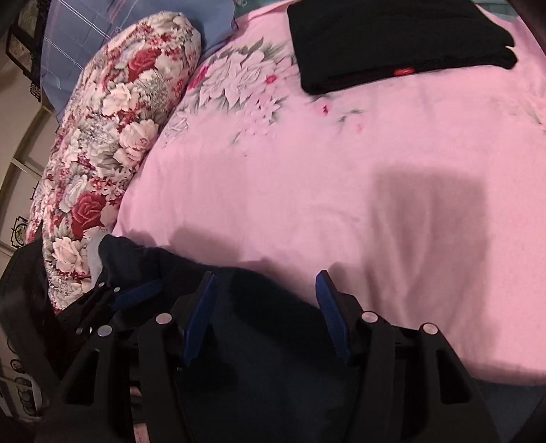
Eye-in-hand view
Estimate how far from the lens the spot at <187, 157> is. Report lengths in millimeters. -> 252 millimeters or so.
How much distance separates the camera from the navy pants located at <264, 362>? Report lengths in millimeters. -> Its depth is about 119 millimeters.
Could you estimate how far the spot at <322, 46> is from the camera? Report lengths in millimeters. -> It's about 172 millimeters away.
between the spot at <262, 71> and the spot at <311, 64> which is further from camera -> Probably the spot at <262, 71>.
Find which of the spot at <379, 91> and the spot at <325, 274> lies farther from the camera. -> That would be the spot at <379, 91>.
